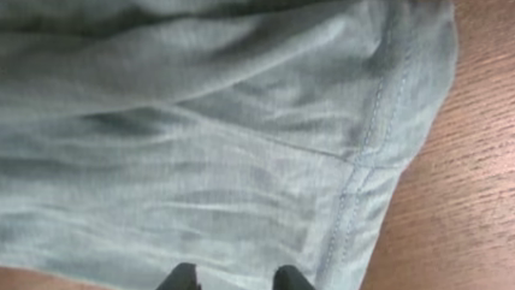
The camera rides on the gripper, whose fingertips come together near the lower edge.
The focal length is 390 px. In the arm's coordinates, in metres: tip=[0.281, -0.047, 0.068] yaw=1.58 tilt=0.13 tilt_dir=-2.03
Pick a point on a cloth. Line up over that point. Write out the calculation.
Cloth: pixel (148, 93)
Going straight down, the gripper lands at: (256, 162)
Gap right in the picture: about -0.043 m
Gap up in the picture: about 0.028 m
Picture right, in the arm's axes = (cos(yaw), sin(yaw)) = (cos(1.58), sin(1.58)) = (-0.009, 1.000)
Picture up, in the arm's axes = (-sin(yaw), cos(yaw)) = (-1.000, -0.009)
Move = gap right * picture right + gap up * picture up = -0.043 * (-0.009, 1.000) + 0.028 * (-1.000, -0.009) = (-0.028, -0.043) m
Goal = tip + move = (0.281, -0.047) + (-0.028, -0.043) = (0.253, -0.090) m
Distance to move = sqrt((-0.028)^2 + (-0.043)^2) = 0.051 m
Lined up before the move (within 0.02 m)? 0.051 >= 0.02, so no
